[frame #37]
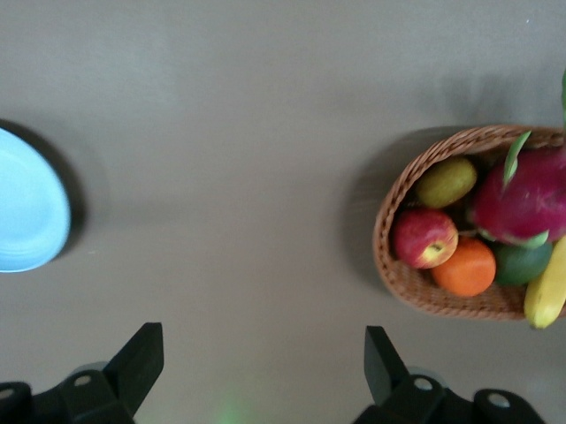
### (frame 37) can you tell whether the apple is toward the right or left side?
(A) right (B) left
(A) right

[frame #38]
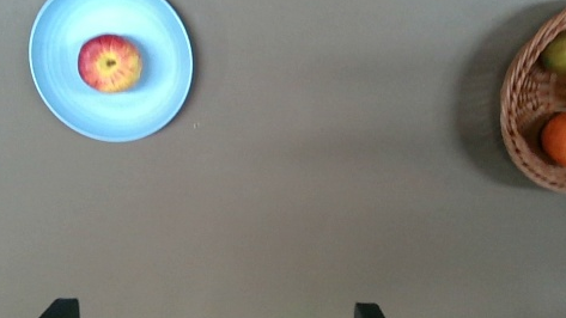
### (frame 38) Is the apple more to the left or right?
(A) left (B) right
(A) left

